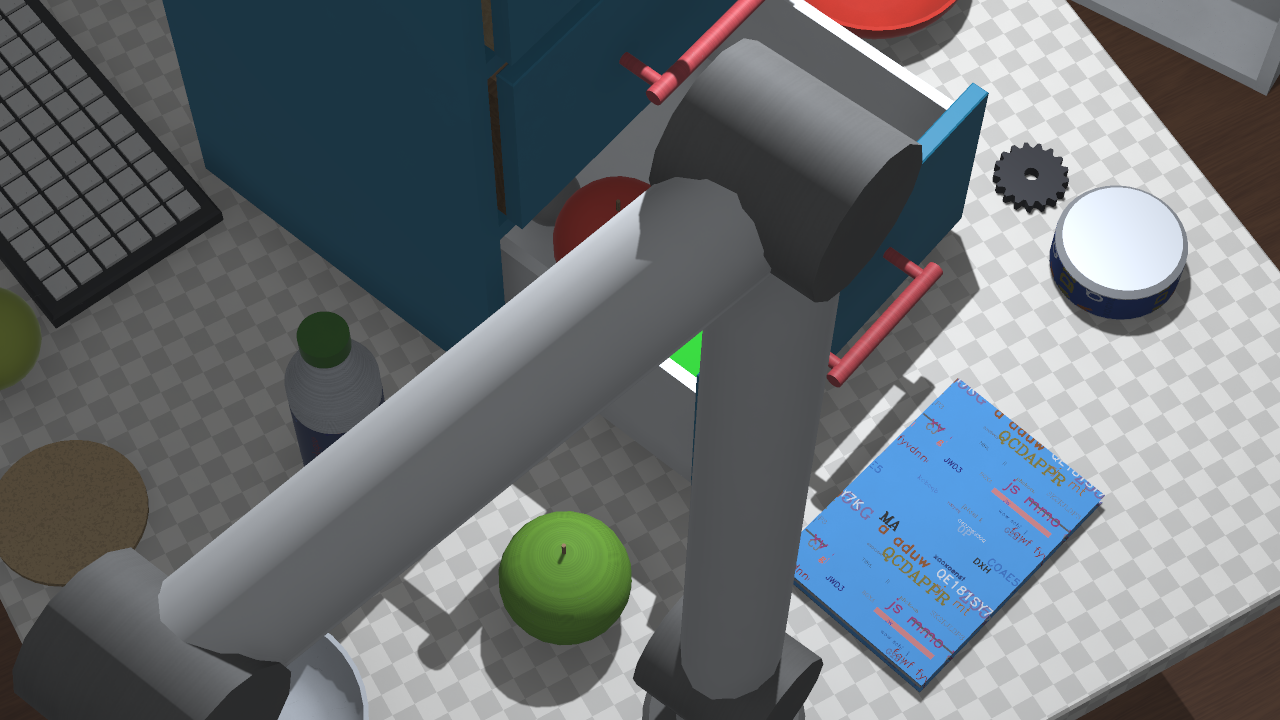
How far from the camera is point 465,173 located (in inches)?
56.94

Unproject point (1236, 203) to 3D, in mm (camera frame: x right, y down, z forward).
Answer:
(629, -165, 2763)

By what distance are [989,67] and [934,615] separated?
411 millimetres

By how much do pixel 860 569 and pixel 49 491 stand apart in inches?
19.74

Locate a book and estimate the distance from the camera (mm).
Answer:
(940, 533), 1602 mm

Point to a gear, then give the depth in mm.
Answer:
(1025,188), 1724 mm

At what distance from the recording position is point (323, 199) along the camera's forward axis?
5.340 feet

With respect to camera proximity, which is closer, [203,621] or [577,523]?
[203,621]

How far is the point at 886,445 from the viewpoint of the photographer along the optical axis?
1643mm

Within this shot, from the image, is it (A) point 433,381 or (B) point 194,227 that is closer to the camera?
(A) point 433,381

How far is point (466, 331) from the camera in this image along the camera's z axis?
1621 mm

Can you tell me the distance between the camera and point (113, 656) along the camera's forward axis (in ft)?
3.223

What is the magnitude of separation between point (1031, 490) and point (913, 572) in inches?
3.69

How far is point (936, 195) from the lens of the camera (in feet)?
5.316

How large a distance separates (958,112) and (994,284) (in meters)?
0.168

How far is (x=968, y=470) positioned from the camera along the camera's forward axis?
1.623 metres

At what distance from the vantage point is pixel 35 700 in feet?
3.292

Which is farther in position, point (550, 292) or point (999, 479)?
point (999, 479)

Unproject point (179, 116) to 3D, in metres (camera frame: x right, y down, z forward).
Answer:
(-0.309, -0.163, 1.757)
